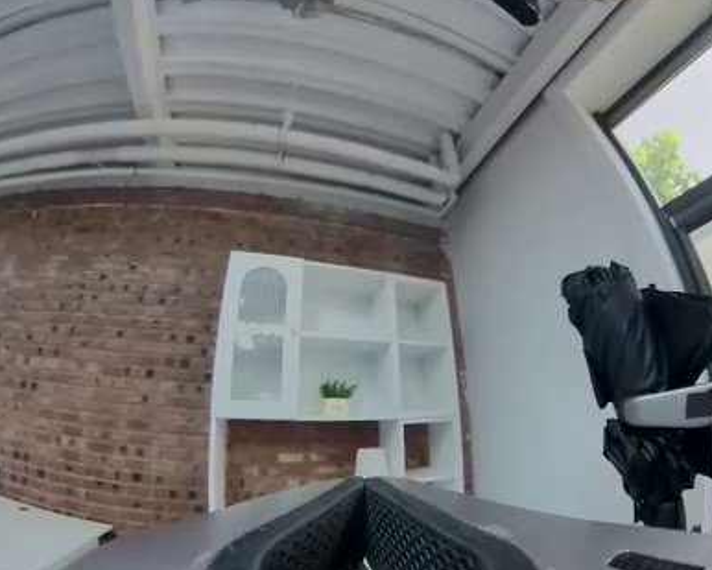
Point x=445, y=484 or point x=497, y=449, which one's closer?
Point x=445, y=484.

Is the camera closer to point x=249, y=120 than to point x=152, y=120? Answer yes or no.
No.

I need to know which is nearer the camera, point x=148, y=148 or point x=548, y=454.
Point x=548, y=454.

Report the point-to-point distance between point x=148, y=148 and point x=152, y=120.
17.0 centimetres.

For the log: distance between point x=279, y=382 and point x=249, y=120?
152.4 centimetres.

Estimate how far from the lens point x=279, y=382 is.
92.5 centimetres.

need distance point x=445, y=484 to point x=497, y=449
36.1 centimetres.

